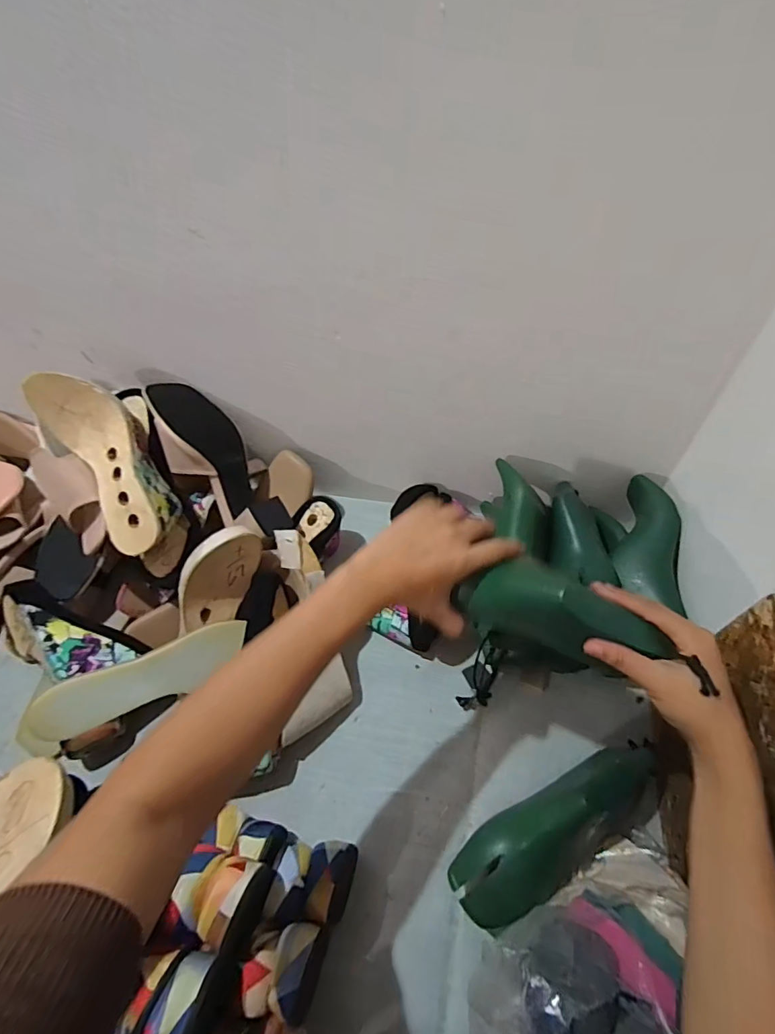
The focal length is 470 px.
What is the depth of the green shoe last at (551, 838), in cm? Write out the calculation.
Opposite edges: (458, 900), (655, 769)
Physical size: about 23.4 cm
Size in the image = sqrt((655 - 458)^2 + (900 - 769)^2) = 237 px
Distance = focal length * physical size / size in the image = 470 * 23.4 / 237 = 46.4 cm
